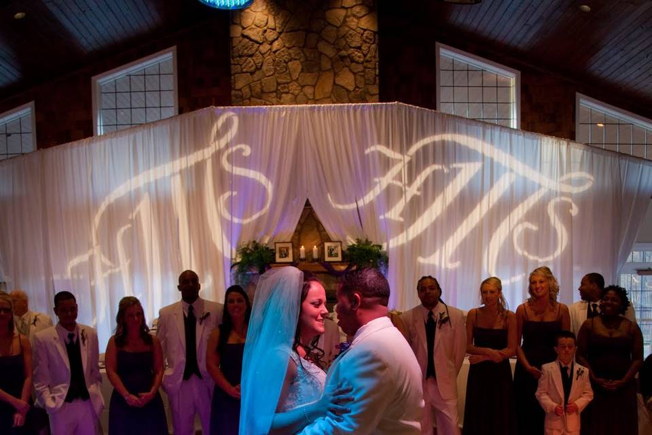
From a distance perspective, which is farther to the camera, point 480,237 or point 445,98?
point 445,98

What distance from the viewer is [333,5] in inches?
321

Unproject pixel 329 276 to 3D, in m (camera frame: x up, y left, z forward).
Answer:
(-0.70, -0.04, 7.88)

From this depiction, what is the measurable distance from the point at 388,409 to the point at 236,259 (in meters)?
5.35

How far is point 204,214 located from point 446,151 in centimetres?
290

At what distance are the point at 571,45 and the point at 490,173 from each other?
6.41 ft

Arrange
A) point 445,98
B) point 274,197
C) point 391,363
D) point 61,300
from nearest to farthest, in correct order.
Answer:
point 391,363
point 61,300
point 274,197
point 445,98

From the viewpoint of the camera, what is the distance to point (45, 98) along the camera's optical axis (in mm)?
9156

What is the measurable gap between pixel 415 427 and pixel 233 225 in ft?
17.9

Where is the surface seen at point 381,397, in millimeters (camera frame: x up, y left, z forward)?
(-607, -186, 2250)

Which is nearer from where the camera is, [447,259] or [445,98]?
[447,259]

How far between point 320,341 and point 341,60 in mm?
3816

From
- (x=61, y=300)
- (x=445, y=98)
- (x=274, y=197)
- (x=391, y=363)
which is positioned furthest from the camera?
(x=445, y=98)

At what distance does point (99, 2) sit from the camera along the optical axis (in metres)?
7.48

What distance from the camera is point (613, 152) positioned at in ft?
27.5

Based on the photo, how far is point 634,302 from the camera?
966 cm

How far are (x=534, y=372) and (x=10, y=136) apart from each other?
299 inches

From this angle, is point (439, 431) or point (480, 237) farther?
point (480, 237)

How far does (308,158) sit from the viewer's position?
771cm

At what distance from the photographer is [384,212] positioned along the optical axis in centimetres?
764

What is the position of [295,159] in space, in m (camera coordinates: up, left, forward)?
(0.67, 0.35, 7.75)

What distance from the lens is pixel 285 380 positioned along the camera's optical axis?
257 centimetres

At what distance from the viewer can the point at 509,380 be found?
17.2ft
